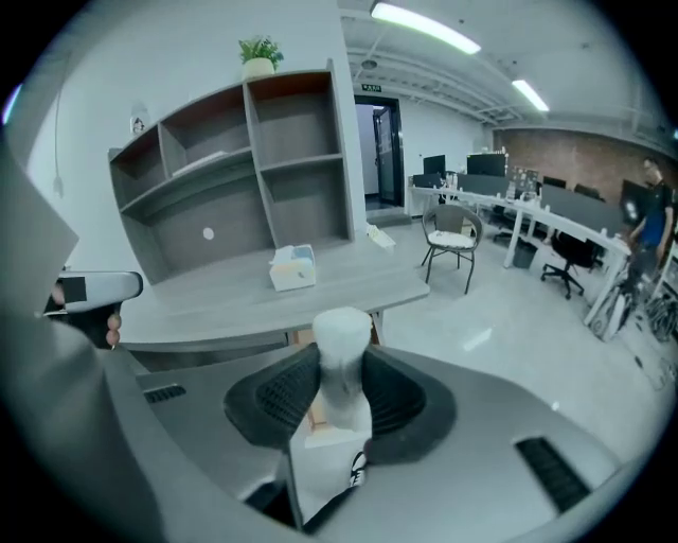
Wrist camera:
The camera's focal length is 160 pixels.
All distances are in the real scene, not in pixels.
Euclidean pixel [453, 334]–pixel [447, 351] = 149 mm
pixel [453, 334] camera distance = 903 mm
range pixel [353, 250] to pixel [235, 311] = 333 mm
